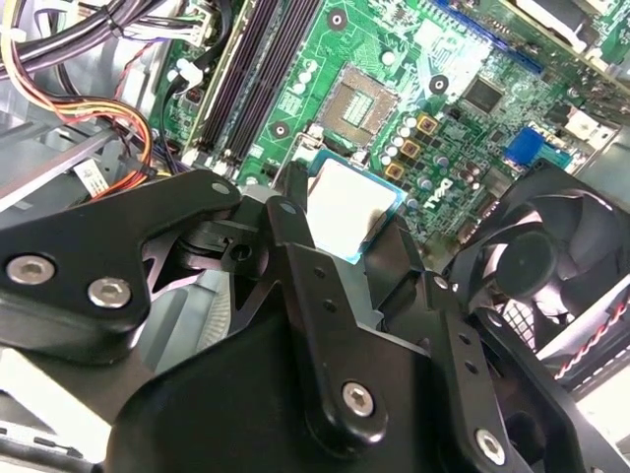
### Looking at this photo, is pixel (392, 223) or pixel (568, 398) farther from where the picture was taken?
pixel (392, 223)

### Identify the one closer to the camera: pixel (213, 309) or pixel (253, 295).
pixel (253, 295)

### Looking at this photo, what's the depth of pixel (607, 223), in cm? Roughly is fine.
approximately 17 centimetres

